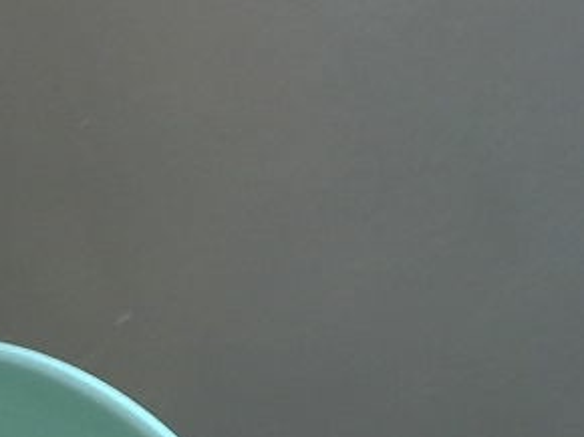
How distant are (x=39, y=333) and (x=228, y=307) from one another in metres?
0.056

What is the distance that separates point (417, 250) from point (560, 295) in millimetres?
39

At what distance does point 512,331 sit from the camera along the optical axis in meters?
0.254

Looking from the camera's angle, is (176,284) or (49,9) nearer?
(176,284)

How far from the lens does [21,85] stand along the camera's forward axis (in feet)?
0.949

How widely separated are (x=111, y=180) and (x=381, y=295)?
0.087 meters

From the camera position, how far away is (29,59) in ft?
0.956

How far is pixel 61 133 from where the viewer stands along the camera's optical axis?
0.929 feet

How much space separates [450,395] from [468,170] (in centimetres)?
6.4

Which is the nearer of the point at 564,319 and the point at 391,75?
the point at 564,319

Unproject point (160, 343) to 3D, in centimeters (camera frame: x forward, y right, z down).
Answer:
(26.2, -3.7, 3.5)

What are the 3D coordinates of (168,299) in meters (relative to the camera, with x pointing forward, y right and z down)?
(0.265, -0.036, 0.023)

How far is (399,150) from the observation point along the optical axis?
0.272 metres

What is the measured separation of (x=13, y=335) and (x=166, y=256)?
0.050m

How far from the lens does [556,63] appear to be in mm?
274

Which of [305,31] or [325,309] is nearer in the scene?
[325,309]

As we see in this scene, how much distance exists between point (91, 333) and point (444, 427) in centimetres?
10.1

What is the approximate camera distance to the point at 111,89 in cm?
28.6

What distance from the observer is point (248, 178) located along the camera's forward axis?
27.4 centimetres

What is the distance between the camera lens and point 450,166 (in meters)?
0.269

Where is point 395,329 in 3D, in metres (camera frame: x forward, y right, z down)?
(0.257, 0.028, 0.030)
